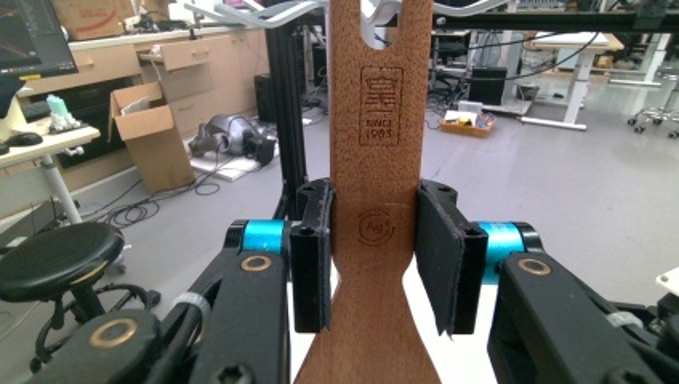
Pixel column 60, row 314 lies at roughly 1.05 meters from the camera.
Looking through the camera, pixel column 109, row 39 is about 2.21 meters away.
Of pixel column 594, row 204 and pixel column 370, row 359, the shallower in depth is pixel column 370, row 359.
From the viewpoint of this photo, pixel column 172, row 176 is 2.16 meters away.
